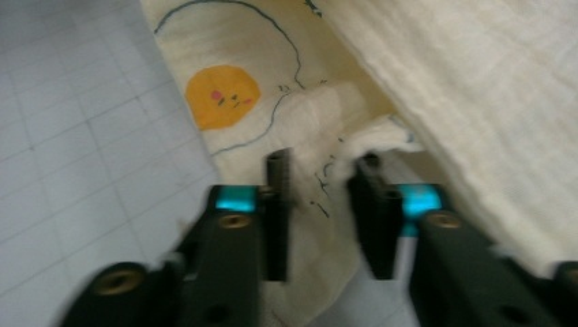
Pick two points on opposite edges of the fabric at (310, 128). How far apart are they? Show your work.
Actual size: about 7.4 cm
Endpoints: (216, 165), (388, 98)
Size in the image = sqrt((388 - 216)^2 + (165 - 98)^2) = 185 px
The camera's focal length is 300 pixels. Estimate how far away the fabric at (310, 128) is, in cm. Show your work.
Distance = focal length * actual size / size in the image = 300 * 7.4 / 185 = 12.0 cm
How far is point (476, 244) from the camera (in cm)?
6.2
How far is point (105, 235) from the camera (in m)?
0.11
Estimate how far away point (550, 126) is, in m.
0.11
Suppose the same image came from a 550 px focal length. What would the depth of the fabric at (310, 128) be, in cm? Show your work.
Distance = focal length * actual size / size in the image = 550 * 7.4 / 185 = 22.0 cm
